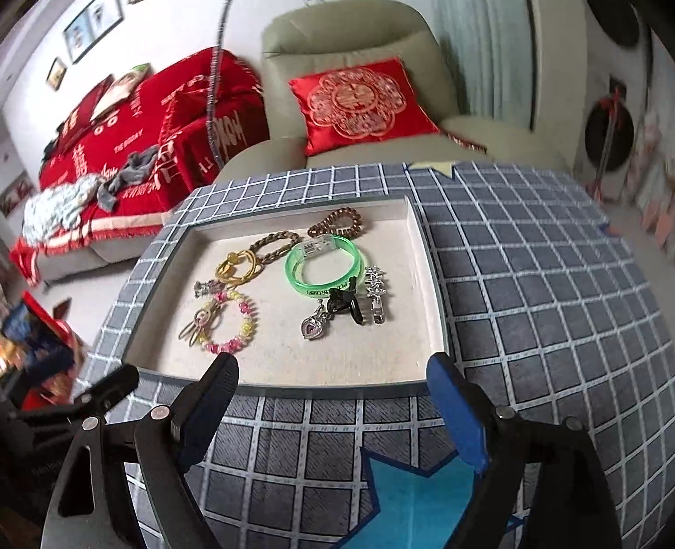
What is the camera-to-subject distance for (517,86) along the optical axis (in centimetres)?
62.2

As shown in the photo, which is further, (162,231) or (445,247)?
(162,231)

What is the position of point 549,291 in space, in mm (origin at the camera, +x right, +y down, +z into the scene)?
(217, 15, 217)

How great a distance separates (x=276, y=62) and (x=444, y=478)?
1271 millimetres

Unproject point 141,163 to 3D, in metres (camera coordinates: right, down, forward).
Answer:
(-0.936, -0.543, 0.988)

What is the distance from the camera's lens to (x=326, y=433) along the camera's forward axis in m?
0.175

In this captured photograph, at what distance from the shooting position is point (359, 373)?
20.2 cm

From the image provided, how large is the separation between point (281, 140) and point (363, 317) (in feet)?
2.654

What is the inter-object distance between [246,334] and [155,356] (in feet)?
0.383

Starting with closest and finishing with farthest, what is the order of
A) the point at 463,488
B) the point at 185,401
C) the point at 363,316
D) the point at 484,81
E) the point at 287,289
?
the point at 185,401, the point at 463,488, the point at 363,316, the point at 287,289, the point at 484,81

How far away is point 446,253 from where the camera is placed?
0.898 ft

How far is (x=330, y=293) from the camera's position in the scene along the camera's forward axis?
0.233 meters

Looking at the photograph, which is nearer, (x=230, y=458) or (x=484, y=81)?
(x=230, y=458)

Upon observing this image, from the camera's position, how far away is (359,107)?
74.0 centimetres

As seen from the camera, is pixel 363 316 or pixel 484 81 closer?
pixel 363 316

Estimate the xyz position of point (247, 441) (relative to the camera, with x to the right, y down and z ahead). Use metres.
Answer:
(-0.069, 0.129, 0.176)

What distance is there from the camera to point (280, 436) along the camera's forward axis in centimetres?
17.7

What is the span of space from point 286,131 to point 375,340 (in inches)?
39.39

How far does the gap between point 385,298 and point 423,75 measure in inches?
40.14

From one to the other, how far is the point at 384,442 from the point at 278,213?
0.890 ft

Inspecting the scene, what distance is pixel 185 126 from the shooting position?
0.848m

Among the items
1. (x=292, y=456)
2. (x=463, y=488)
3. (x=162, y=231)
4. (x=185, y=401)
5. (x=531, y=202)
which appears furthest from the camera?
(x=162, y=231)

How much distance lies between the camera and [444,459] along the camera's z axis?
14.7 centimetres
